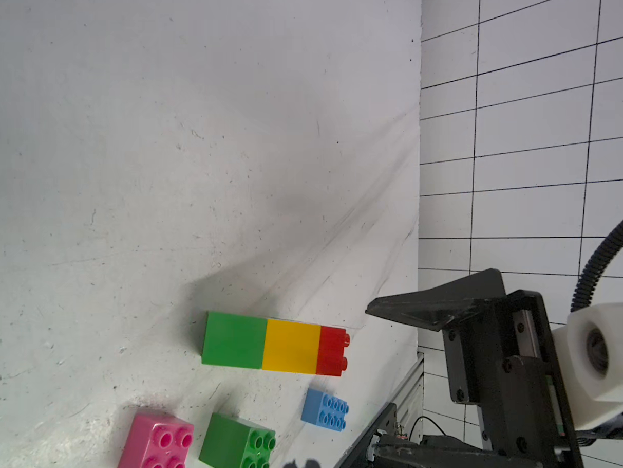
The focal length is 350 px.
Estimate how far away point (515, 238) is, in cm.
62.7
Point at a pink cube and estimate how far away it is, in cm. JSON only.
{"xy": [162, 436], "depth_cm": 20.2}
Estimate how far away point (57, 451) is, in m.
0.173
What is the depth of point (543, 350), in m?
0.205
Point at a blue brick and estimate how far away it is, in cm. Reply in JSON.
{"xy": [326, 410], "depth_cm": 36.8}
